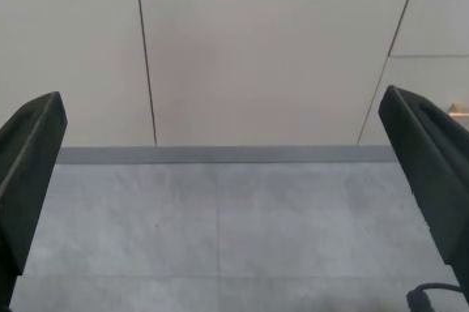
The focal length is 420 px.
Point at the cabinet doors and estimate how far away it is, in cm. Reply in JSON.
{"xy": [273, 0], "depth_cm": 66.0}
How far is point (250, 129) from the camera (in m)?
0.867
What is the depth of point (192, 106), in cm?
81.7
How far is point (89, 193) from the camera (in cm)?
96.4
